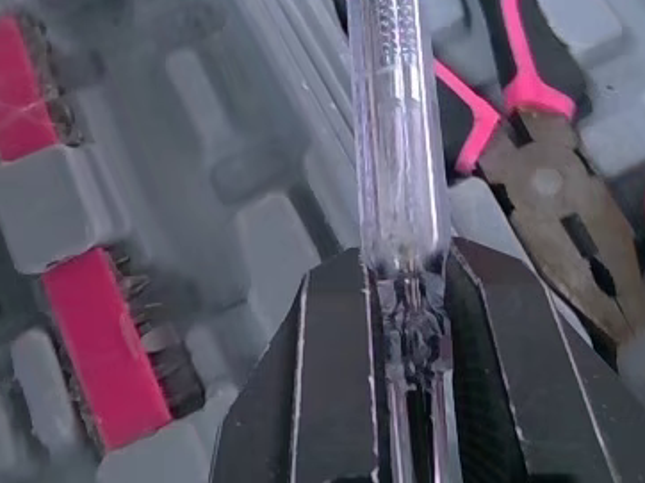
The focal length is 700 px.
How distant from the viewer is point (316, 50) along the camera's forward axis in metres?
0.186

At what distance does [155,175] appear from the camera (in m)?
0.189

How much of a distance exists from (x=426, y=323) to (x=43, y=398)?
4.60 inches

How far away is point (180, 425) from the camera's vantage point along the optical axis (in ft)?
0.538

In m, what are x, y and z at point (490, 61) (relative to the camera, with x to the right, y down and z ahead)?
(0.046, -0.049, 0.187)

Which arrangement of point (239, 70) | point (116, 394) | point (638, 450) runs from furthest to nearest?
point (239, 70), point (116, 394), point (638, 450)

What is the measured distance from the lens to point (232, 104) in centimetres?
19.3

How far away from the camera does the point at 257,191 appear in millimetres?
184

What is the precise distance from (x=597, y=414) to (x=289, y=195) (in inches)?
5.00

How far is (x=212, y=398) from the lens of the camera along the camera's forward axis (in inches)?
6.55

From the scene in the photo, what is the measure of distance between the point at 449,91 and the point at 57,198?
4.13 inches

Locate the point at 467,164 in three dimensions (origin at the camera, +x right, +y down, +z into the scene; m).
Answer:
(0.037, -0.020, 0.178)

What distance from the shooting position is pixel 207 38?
19.9cm

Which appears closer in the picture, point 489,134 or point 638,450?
point 638,450

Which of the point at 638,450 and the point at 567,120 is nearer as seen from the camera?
the point at 638,450

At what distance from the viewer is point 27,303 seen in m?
0.182

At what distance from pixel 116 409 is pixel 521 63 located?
0.134 m

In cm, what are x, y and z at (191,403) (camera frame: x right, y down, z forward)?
(-3.2, 3.9, 16.8)

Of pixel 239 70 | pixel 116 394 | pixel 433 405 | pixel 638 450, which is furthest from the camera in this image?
pixel 239 70

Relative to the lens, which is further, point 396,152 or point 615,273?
point 615,273

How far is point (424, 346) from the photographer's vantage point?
0.297 feet

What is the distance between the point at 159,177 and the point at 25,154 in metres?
0.036

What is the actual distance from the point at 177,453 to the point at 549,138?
12.1 cm
